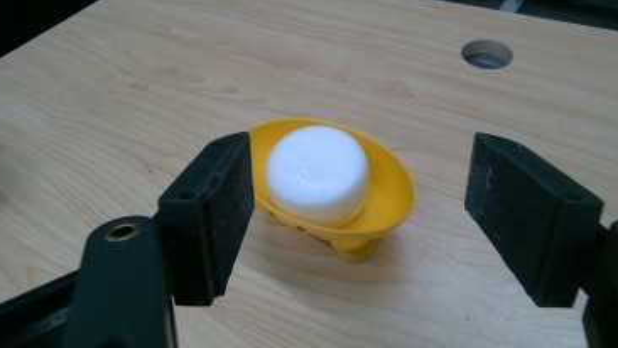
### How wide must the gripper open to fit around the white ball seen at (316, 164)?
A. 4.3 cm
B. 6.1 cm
B. 6.1 cm

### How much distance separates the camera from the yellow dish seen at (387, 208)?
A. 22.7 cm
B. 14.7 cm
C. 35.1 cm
A. 22.7 cm

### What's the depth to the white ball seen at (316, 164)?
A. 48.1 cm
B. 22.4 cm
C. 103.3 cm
B. 22.4 cm

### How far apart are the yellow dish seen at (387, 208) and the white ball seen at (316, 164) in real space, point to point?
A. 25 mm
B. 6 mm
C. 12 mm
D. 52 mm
D. 52 mm

